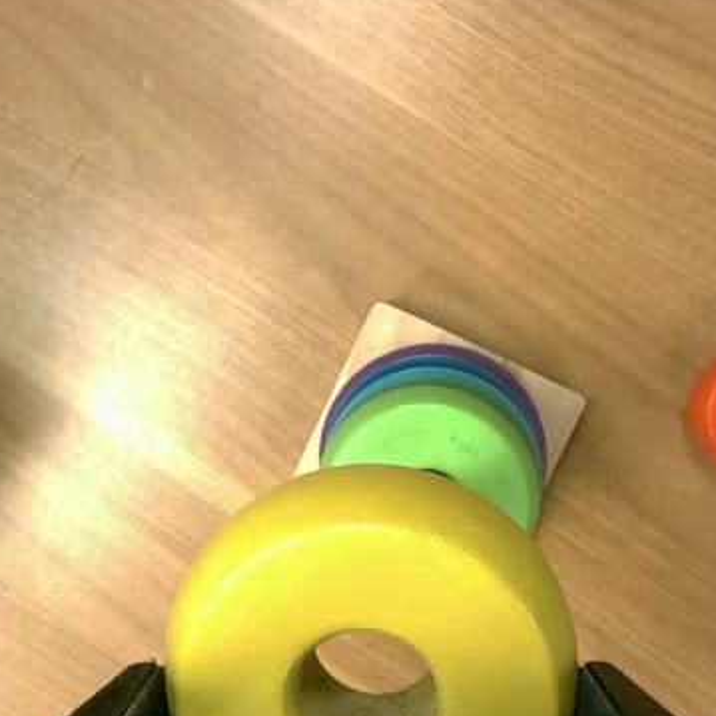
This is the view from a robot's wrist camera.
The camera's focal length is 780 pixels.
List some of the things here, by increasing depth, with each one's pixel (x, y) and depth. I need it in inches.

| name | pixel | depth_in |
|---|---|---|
| green ring | [459, 435] | 7.1 |
| blue ring | [431, 369] | 9.0 |
| square wooden base | [387, 328] | 10.9 |

